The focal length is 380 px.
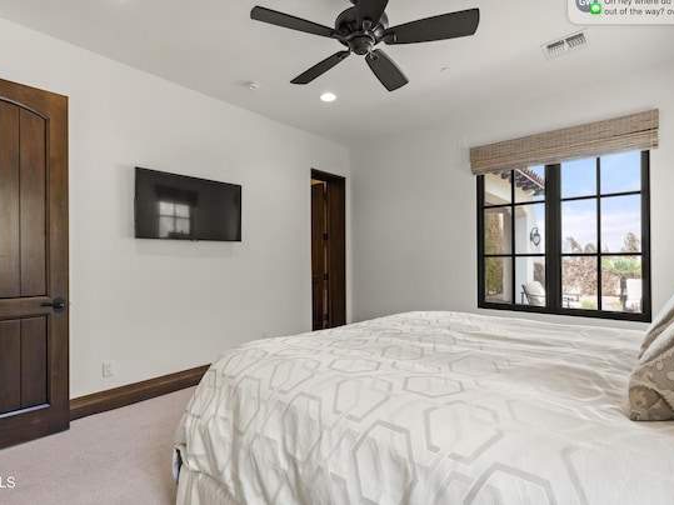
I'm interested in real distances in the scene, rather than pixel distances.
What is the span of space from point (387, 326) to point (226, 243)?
211cm

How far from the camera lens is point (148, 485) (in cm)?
183

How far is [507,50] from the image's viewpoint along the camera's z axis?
277 centimetres

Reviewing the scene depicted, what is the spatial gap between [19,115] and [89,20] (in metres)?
0.75

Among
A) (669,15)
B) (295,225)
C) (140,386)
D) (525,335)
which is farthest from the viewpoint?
(295,225)

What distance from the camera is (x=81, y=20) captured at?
242 cm

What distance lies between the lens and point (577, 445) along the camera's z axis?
0.79 metres

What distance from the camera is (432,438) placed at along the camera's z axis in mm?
895

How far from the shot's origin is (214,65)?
300 centimetres

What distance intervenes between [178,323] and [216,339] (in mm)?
442

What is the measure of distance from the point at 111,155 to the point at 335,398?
2.79 meters

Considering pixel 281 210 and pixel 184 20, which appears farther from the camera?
pixel 281 210

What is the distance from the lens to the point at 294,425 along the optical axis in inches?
44.3

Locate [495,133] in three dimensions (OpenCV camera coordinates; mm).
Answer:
(1595, -1204, 3869)

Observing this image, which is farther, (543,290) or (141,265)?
(543,290)

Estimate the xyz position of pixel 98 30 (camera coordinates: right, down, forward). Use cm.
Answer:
(-161, -149, 253)

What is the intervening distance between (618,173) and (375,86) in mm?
2209

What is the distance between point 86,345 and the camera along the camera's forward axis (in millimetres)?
2745

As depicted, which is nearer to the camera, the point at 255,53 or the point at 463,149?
the point at 255,53

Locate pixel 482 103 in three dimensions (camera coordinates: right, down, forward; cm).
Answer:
(140, -145, 372)

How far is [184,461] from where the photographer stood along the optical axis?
1.52 m

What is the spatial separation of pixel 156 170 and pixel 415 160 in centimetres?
276

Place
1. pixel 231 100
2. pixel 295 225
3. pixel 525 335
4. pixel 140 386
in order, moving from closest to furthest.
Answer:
pixel 525 335, pixel 140 386, pixel 231 100, pixel 295 225
